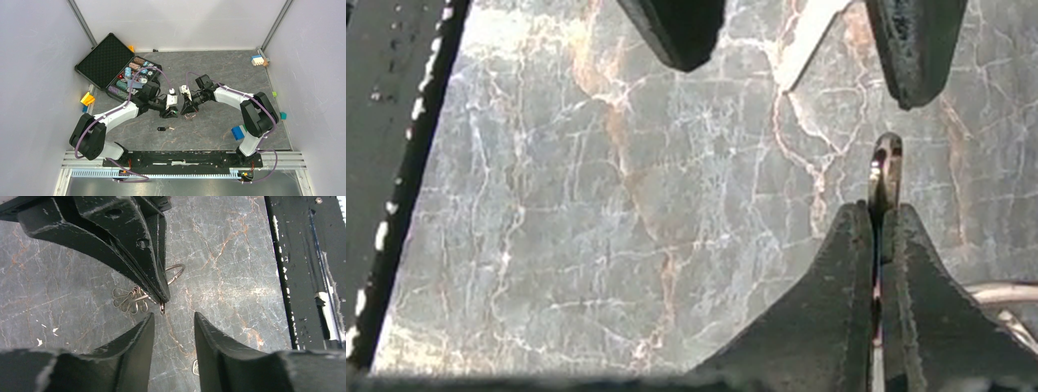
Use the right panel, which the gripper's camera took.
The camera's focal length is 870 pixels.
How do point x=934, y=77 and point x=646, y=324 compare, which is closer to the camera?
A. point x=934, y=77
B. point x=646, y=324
A. point x=934, y=77
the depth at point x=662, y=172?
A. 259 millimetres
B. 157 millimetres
A. 259 millimetres
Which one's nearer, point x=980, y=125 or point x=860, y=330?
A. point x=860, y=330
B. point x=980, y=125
A. point x=860, y=330
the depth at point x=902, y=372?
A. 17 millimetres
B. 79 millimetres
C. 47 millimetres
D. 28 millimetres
B. 79 millimetres
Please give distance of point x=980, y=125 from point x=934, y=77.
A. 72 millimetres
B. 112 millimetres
B. 112 millimetres
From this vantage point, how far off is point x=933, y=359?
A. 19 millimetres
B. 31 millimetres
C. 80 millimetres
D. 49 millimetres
C. 80 millimetres
